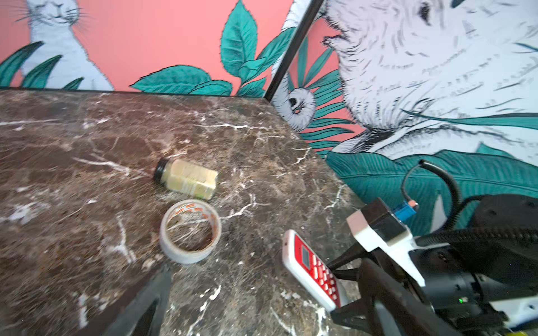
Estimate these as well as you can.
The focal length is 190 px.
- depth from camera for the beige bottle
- 32.9 centimetres or so.
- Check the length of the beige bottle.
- around 10.3 centimetres
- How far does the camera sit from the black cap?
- Around 32.9 centimetres.
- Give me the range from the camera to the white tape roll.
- Somewhere near 32.6 centimetres.
